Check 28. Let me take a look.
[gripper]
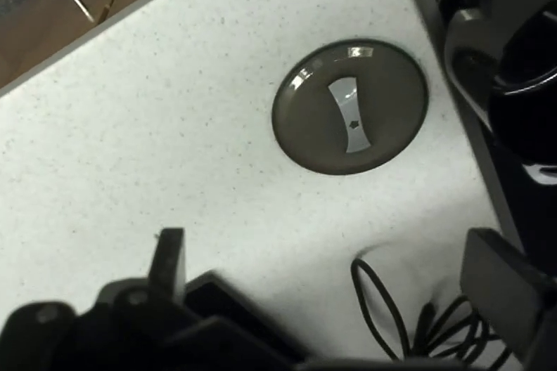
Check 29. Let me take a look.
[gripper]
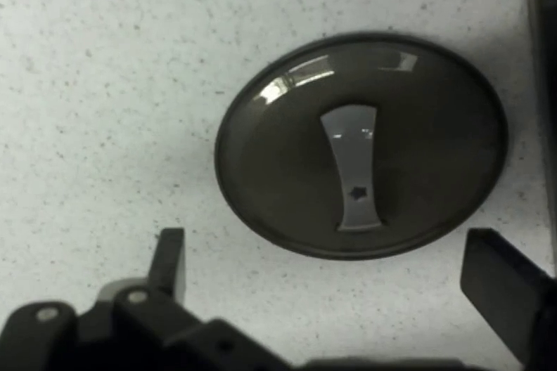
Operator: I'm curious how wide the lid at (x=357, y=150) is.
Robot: 110 millimeters.
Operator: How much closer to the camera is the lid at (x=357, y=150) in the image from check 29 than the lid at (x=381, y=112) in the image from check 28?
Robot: 181 millimeters.
